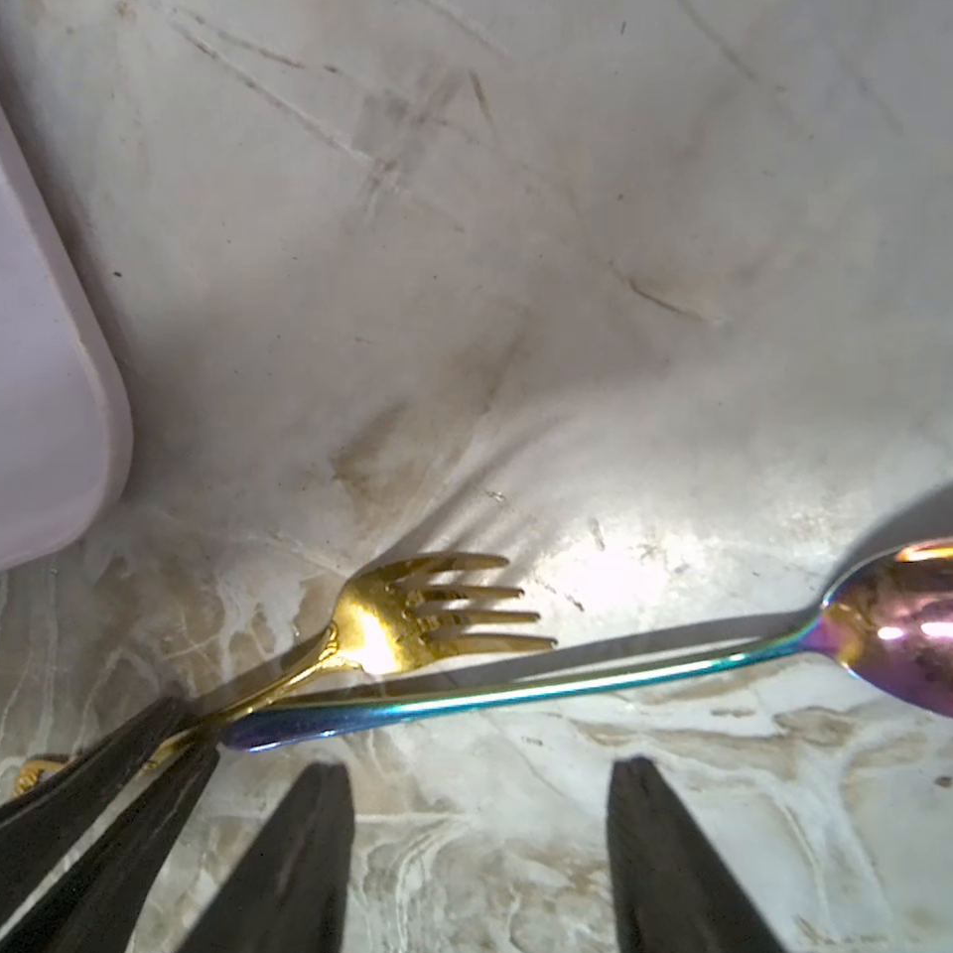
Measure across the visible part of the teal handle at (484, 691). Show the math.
True span ≈ 15.1 cm
Edge pixels: (224, 734), (802, 639)
Span in pixels = √((802 - 224)² + (734 - 639)²) = 586 px
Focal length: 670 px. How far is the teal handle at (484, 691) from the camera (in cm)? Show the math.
Depth = focal length · true span / span in pixels = 670 · 15.1 / 586 = 17.3 cm
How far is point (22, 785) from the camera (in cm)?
21.4
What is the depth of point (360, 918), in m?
0.197
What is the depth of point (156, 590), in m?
0.182
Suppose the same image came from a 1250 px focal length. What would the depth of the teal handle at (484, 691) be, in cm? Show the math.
Depth = focal length · true span / span in pixels = 1250 · 15.1 / 586 = 32.2 cm
